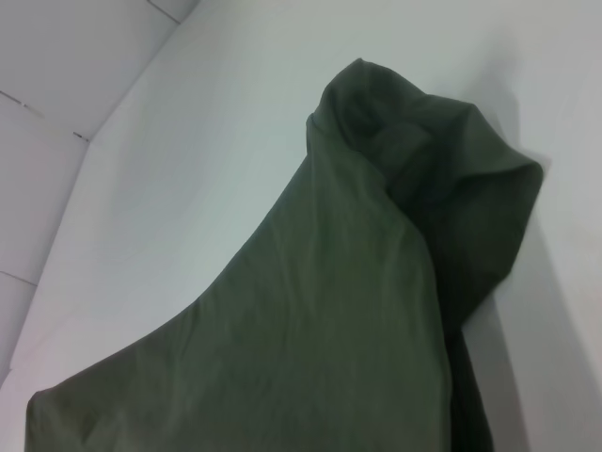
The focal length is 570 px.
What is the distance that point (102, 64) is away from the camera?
1.154 m

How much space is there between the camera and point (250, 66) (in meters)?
0.673

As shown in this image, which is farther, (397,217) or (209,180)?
(209,180)

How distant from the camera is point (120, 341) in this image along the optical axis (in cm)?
59.6

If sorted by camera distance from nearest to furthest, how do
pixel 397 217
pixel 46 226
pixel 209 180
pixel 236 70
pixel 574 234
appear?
pixel 574 234, pixel 397 217, pixel 209 180, pixel 236 70, pixel 46 226

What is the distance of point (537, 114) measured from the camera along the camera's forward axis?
281mm

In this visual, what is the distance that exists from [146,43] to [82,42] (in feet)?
0.406

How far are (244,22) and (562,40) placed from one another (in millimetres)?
563

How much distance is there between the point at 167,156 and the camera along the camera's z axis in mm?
781

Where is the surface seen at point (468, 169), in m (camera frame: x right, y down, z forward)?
(0.085, -0.031, 0.299)

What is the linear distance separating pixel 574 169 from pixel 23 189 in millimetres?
1147

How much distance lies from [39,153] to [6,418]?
600 mm

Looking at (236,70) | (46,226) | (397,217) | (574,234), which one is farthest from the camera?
(46,226)

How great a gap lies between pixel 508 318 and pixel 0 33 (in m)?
1.169

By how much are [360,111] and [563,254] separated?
6.58 inches

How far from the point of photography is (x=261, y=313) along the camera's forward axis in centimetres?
38.0

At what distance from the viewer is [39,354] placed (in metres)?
0.841

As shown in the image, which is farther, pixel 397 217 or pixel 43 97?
pixel 43 97

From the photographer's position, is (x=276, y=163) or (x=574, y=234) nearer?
(x=574, y=234)

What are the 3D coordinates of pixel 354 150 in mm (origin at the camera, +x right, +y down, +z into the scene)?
(29, -49, 354)

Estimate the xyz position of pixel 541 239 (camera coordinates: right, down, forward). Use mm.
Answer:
(101, 5, 247)

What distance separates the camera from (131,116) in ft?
3.556

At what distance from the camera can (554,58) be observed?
0.947 ft
